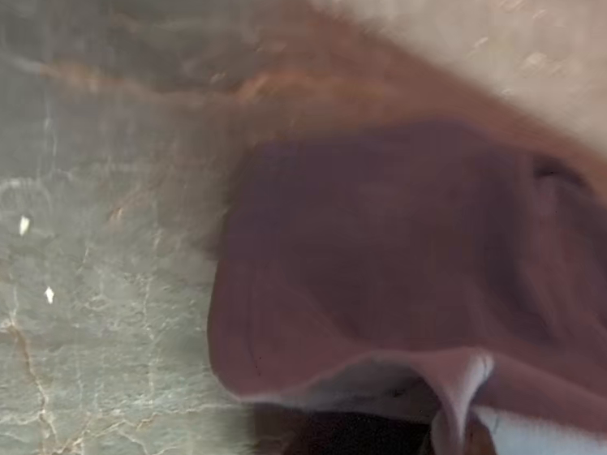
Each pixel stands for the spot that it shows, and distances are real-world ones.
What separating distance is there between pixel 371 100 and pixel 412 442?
18.7cm

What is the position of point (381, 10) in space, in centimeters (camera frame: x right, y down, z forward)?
(4.9, -13.1, 34.2)

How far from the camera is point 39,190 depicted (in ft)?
0.903

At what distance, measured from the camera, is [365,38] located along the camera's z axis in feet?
1.103

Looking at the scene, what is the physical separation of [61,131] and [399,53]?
187 mm

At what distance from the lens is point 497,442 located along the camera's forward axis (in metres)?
0.127

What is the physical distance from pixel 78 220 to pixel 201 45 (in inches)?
3.84

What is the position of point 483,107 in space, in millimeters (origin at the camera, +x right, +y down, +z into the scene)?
(125, -78, 364)

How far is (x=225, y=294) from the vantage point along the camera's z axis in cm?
29.3

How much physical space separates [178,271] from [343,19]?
0.163 metres

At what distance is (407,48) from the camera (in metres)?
0.347

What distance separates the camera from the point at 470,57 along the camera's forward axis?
1.196 feet

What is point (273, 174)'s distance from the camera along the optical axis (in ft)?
1.013

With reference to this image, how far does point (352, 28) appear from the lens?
0.333 meters

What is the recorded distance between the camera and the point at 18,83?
10.84 inches

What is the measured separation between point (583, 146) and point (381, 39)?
0.189m

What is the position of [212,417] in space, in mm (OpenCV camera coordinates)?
(-37, 80, 290)

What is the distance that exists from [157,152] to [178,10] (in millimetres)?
71
